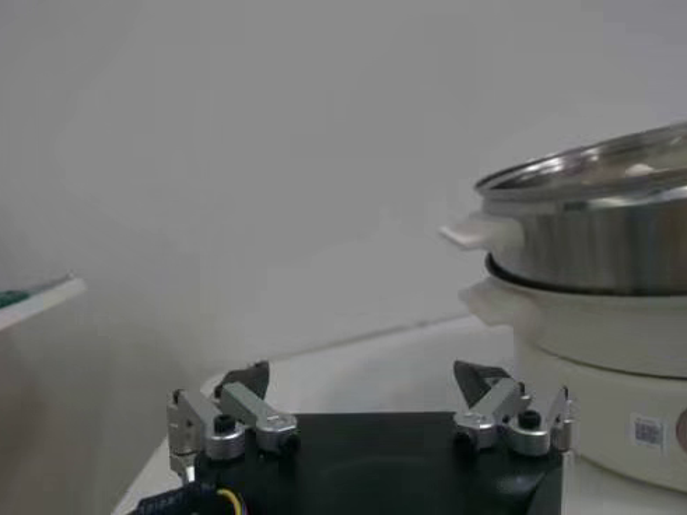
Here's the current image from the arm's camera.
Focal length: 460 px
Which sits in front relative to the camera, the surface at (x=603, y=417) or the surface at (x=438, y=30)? The surface at (x=603, y=417).
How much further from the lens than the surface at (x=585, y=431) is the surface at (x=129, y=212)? Approx. 39.4 centimetres.
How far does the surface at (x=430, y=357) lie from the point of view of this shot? Approx. 61.6 centimetres.
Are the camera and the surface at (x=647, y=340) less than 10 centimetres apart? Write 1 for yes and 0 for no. 0
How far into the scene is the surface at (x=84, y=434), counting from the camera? Approx. 81.9 centimetres.
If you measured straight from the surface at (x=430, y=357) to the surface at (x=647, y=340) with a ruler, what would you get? Approx. 34.8 centimetres.
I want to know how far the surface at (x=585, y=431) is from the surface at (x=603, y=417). Approx. 2.2 centimetres.
